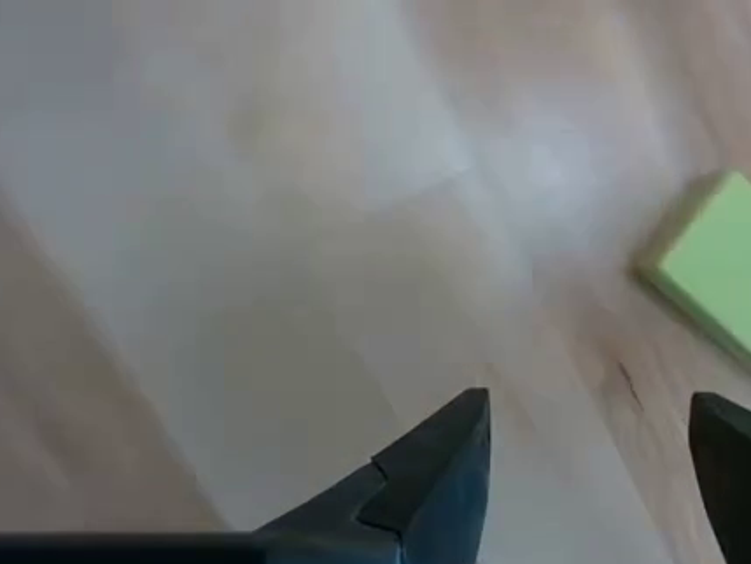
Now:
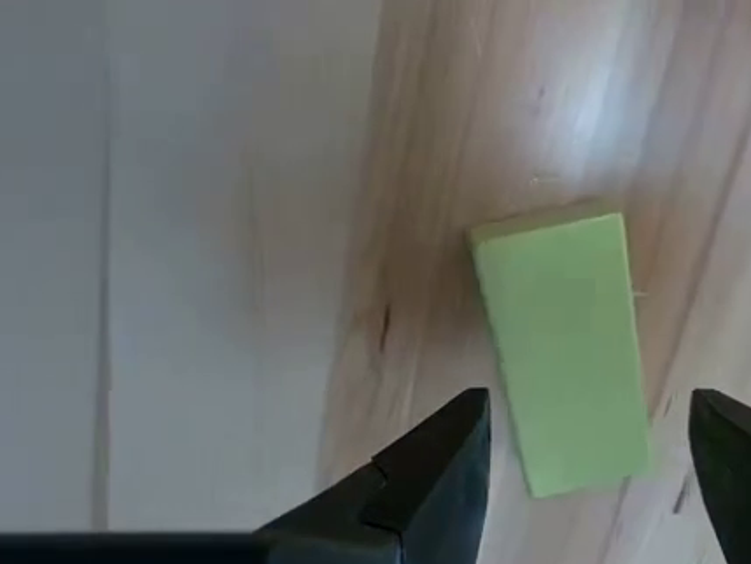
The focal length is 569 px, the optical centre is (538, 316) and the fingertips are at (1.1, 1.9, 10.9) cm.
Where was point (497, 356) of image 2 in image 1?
[724, 340]
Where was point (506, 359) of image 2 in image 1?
[735, 331]
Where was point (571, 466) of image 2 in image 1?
out of view
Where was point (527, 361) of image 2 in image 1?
out of view
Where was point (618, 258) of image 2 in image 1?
out of view
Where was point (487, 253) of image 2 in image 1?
[671, 266]
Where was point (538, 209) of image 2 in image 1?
[667, 214]
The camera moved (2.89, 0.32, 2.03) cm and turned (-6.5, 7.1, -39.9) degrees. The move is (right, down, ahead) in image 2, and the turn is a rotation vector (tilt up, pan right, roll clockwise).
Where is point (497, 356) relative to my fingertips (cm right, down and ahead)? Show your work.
Same point in image 1: (724, 340)
Lens distortion: small
Without the rotation = (724, 340) rotated by (6.5, -7.1, 39.9) degrees = (618, 367)
Parallax in x = 618 - 497 = 121 px
Pixels from centre = 618 - 538 = 80 px
Depth = (focal length * move right - pixels from centre * move ahead) / parallax = (569 * 2.89 - 80 * 2.03) / 121 = (1644.41 - 162.4) / 121 = 1482.01 / 121 = 12.2 cm
Right of the camera = (x - centre x) * depth / focal length = (497 - 538) * 12.2 / 569 = -0.9 cm
Down from the camera = (y - centre y) * depth / focal length = (356 - 316) * 12.2 / 569 = 0.9 cm
From the fingertips = (right, down, depth) - fingertips = (-0.9, 0.9, 12.2) - (1.1, 1.9, 10.9) = (-2.0, -1.0, 1.3) cm
Would the fingertips close on that exact spot? no
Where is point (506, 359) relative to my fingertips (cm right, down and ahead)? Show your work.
Same point in image 1: (735, 331)
Lens distortion: small
Without the rotation = (735, 331) rotated by (6.5, -7.1, 39.9) degrees = (631, 367)
Parallax in x = 631 - 506 = 125 px
Pixels from centre = 631 - 538 = 93 px
Depth = (focal length * move right - pixels from centre * move ahead) / parallax = (569 * 2.89 - 93 * 2.03) / 125 = (1644.41 - 188.79) / 125 = 1455.62 / 125 = 11.6 cm
Right of the camera = (x - centre x) * depth / focal length = (506 - 538) * 11.6 / 569 = -0.7 cm
Down from the camera = (y - centre y) * depth / focal length = (359 - 316) * 11.6 / 569 = 0.9 cm
From the fingertips = (right, down, depth) - fingertips = (-0.7, 0.9, 11.6) - (1.1, 1.9, 10.9) = (-1.8, -1.0, 0.7) cm
Would the fingertips close on that exact spot? maybe
